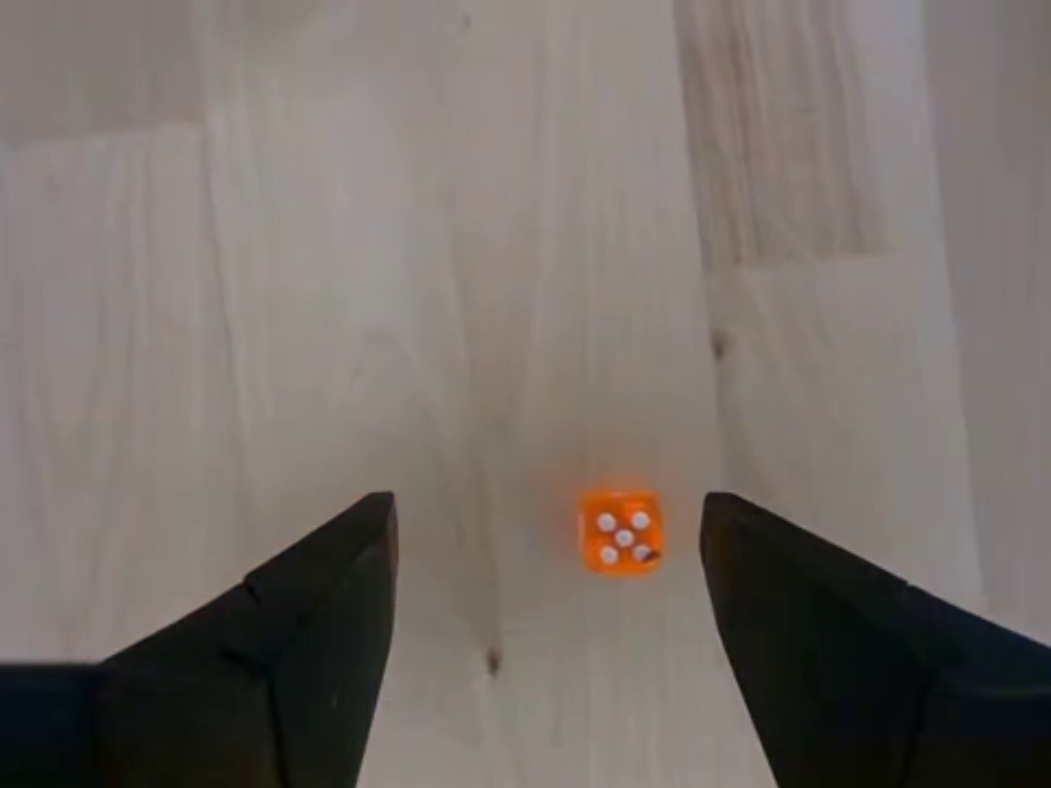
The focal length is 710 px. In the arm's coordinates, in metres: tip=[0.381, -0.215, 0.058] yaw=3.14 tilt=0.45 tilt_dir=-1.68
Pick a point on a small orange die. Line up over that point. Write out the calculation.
Small orange die: pixel (618, 515)
Going straight down, the gripper lands at: (517, 514)
Error right in the image: about 0.019 m
Error up in the image: about 0.000 m
Image right, in the arm's axes = (cos(yaw), sin(yaw)) = (cos(3.14), sin(3.14)) = (-1.000, 0.002)
Image up, in the arm's axes = (-sin(yaw), cos(yaw)) = (-0.002, -1.000)
Move = error right * image right + error up * image up = 0.019 * (-1.000, 0.002) + 0.000 * (-0.002, -1.000) = (-0.019, 0.000) m
New position = tip + move = (0.381, -0.215) + (-0.019, 0.000) = (0.362, -0.215) m
Distance to move = sqrt((-0.019)^2 + 0.000^2) = 0.019 m
Lined up already (within 0.02 m)? 0.019 < 0.02, so yes
